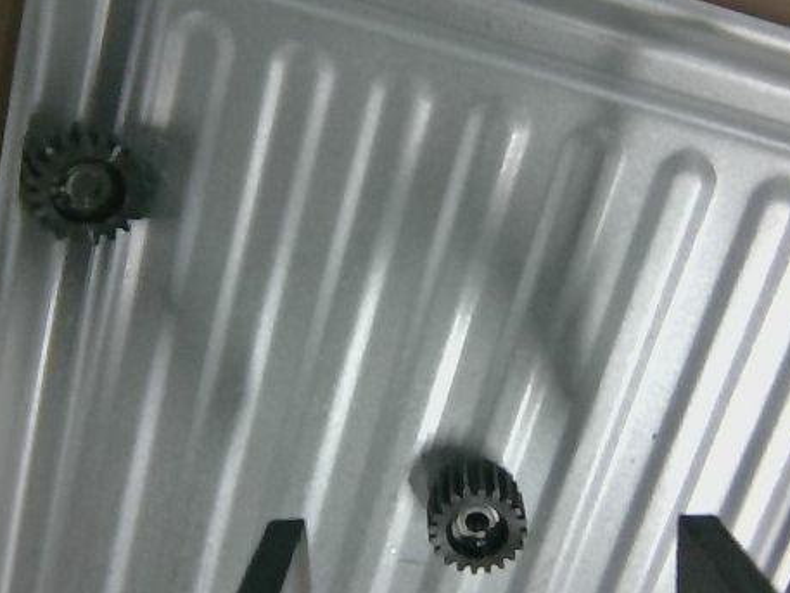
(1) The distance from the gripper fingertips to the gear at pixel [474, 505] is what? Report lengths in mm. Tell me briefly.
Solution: roughly 14 mm
